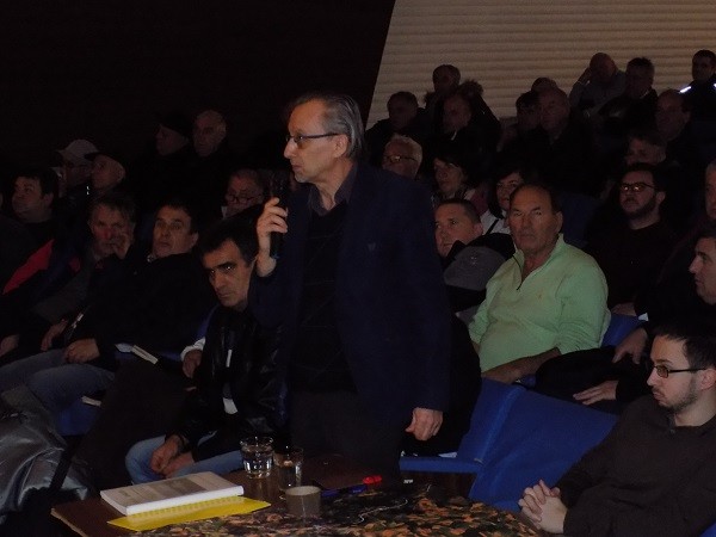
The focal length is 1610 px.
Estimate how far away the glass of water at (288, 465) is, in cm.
377.0
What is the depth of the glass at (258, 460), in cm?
386.0
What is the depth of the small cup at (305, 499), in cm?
358.0
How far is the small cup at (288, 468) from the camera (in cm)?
377.0
